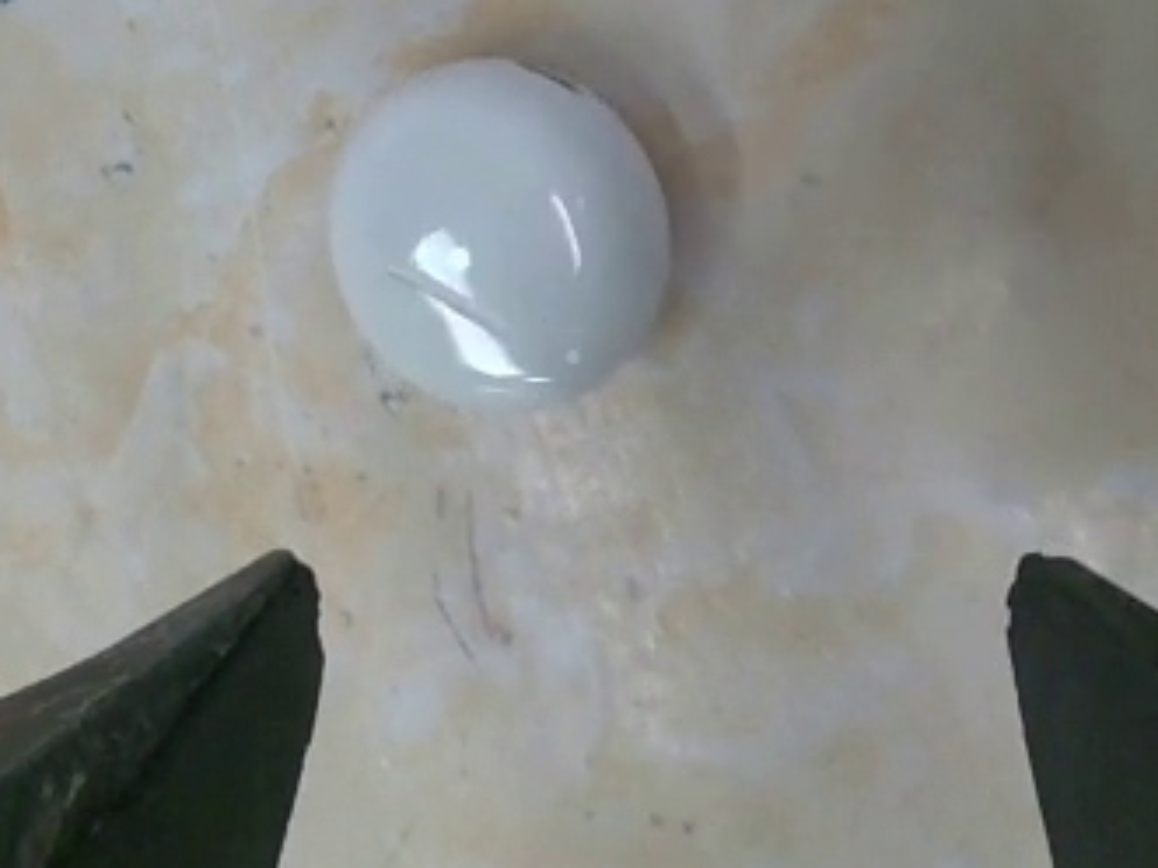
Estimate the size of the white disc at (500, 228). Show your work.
Physical span: about 4.6 cm
Endpoints: (500, 61), (500, 404)
Apparent span = 404 - 61 = 343 px
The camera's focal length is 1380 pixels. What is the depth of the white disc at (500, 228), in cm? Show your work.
Distance = focal length * physical span / apparent span = 1380 * 4.6 / 343 = 18.5 cm
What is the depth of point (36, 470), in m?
0.255
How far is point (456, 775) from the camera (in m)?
0.239
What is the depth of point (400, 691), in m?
0.238
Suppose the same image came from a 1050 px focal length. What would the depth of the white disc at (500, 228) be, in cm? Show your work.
Distance = focal length * physical span / apparent span = 1050 * 4.6 / 343 = 14.1 cm
